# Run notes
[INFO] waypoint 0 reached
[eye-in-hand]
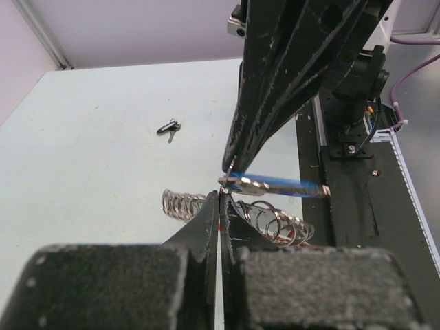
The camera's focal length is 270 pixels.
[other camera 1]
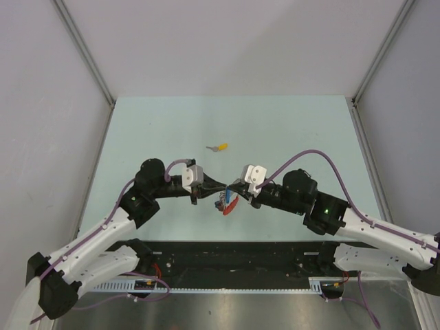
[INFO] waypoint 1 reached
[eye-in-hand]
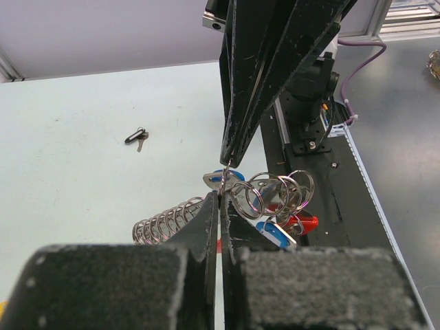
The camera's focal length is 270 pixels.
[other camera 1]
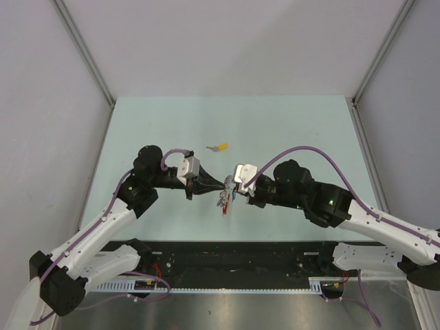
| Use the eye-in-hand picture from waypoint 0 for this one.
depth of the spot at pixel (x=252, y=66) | 12.2 centimeters |
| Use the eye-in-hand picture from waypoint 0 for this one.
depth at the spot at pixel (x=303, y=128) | 52.7 centimeters |
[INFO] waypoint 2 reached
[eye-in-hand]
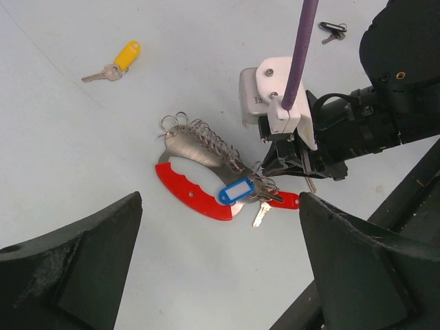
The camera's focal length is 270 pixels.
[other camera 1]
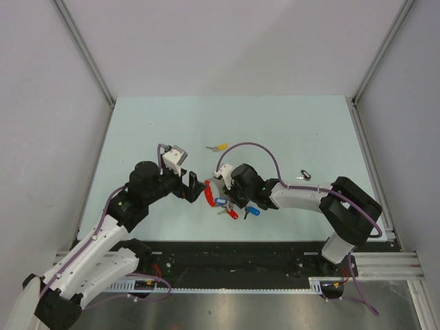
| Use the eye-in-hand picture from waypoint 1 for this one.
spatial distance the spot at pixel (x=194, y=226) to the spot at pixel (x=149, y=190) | 40.5 centimeters |
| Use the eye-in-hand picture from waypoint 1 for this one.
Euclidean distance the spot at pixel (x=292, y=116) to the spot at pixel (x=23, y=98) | 66.8 centimeters |
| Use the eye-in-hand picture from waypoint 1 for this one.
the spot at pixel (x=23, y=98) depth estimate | 67.9 centimeters |
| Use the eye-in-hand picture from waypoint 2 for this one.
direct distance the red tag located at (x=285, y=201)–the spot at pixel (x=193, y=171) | 12.8 centimeters |
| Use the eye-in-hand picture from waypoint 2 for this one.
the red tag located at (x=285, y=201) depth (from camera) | 35.6 centimeters |
